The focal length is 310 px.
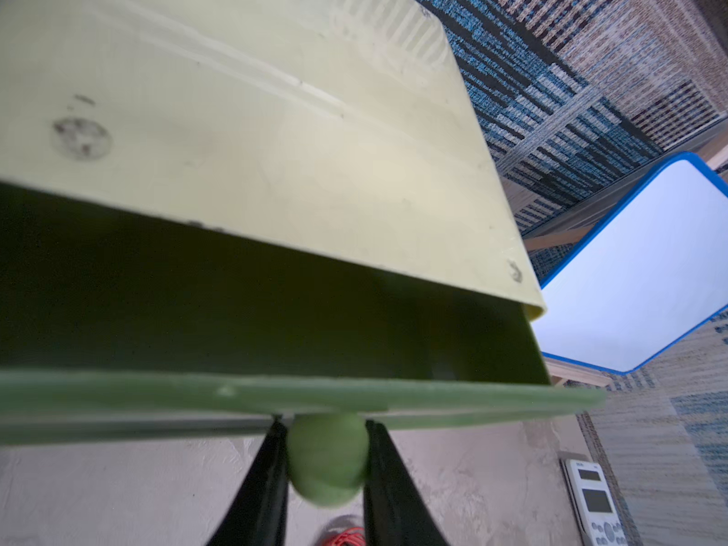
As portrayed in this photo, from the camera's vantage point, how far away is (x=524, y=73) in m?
0.36

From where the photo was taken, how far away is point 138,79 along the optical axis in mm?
60

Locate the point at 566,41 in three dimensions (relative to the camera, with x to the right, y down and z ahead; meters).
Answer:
(0.210, -0.229, 0.343)

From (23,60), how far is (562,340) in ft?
1.45

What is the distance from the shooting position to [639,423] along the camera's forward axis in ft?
1.76

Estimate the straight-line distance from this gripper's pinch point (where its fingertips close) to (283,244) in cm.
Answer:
6.3

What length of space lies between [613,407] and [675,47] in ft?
1.59

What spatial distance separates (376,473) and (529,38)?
1.330ft

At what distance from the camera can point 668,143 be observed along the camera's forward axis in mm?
504

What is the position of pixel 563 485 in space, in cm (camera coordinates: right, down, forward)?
(25.5, 25.9, 43.7)

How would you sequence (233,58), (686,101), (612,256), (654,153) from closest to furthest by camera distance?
(233,58)
(612,256)
(686,101)
(654,153)

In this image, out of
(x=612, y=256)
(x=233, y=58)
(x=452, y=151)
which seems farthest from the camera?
(x=612, y=256)

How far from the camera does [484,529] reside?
338mm

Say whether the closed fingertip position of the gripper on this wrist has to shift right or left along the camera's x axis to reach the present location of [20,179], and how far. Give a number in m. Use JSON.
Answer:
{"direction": "left", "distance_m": 0.043}

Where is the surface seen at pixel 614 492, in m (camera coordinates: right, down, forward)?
(0.391, 0.324, 0.542)

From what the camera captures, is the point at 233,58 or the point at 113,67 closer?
the point at 113,67

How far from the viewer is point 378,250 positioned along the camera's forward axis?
0.08 meters

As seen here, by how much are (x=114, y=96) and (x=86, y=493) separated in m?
0.24

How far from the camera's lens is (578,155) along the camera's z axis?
19.67 inches

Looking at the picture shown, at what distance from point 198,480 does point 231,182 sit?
235 millimetres

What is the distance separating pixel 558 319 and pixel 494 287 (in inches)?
11.13

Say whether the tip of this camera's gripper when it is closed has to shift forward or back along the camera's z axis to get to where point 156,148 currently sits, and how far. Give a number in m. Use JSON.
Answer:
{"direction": "back", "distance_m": 0.039}

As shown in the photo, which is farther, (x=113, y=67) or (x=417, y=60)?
(x=417, y=60)

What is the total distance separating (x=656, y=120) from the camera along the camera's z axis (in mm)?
464

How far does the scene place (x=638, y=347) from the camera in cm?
43.6

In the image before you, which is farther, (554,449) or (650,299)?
(554,449)

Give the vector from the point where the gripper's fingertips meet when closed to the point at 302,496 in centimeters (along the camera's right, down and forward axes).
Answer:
(-0.4, 0.4, -1.9)
